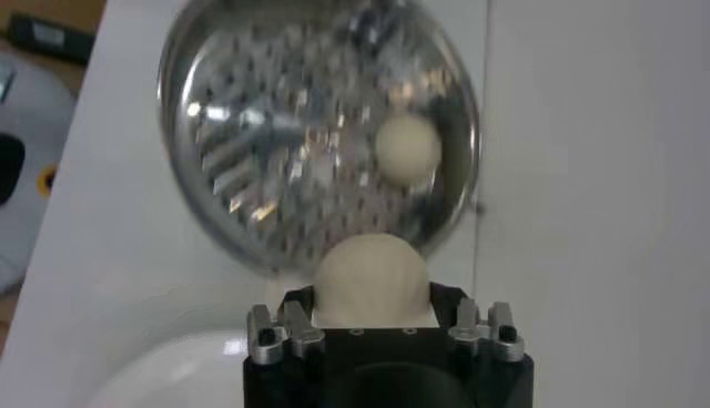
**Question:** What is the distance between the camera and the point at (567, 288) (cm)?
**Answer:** 45.0 centimeters.

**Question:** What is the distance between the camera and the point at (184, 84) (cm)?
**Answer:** 33.5 centimeters.

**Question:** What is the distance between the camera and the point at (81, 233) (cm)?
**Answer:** 42.0 centimeters.

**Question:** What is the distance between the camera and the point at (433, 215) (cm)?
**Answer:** 38.4 centimeters.

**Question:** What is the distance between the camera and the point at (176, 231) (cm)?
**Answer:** 45.6 centimeters.

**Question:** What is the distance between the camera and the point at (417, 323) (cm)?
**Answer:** 22.7 centimeters.

